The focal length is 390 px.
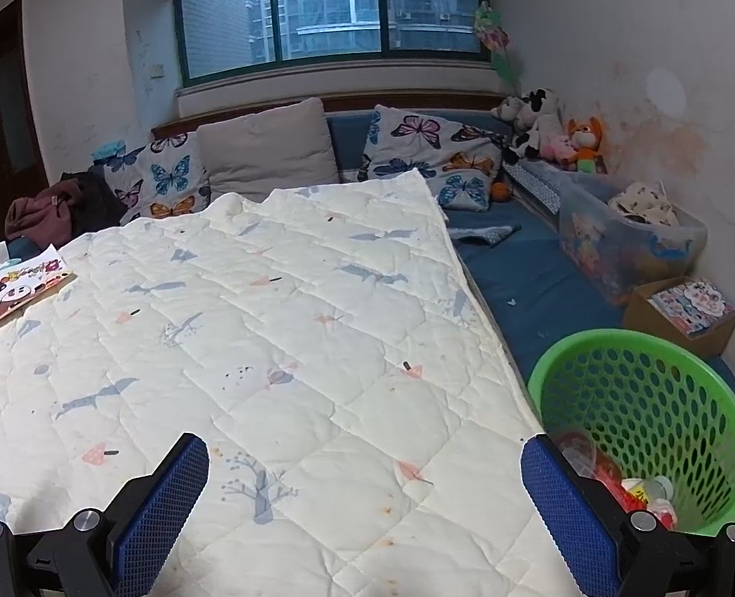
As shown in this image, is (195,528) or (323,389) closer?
(195,528)

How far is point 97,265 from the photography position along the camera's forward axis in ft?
1.83

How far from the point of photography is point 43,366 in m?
0.34

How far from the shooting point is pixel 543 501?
8.9 cm

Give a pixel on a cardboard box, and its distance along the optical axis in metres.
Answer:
(691, 313), 0.692 metres

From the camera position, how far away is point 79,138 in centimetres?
164.8

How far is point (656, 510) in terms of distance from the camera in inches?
10.96

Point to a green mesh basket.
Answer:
(652, 406)

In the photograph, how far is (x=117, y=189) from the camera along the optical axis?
1.59 m

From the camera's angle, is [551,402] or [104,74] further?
[104,74]

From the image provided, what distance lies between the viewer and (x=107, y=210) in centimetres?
157.0

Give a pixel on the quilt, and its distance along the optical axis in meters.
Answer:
(266,362), 0.331 meters

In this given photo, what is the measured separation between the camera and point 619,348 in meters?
0.38

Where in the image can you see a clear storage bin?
[626,236]

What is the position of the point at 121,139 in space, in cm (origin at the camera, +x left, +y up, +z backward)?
(134.0, 90.7, -170.3)

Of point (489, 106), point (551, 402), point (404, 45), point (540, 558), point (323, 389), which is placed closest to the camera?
point (540, 558)

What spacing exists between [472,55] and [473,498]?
268.0 cm

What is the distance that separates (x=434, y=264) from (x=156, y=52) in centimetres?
238.9

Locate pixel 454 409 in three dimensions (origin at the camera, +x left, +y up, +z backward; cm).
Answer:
(-6.5, -8.1, -27.6)

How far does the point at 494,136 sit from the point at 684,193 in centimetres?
93.9

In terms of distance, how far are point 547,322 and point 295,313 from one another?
67.3cm
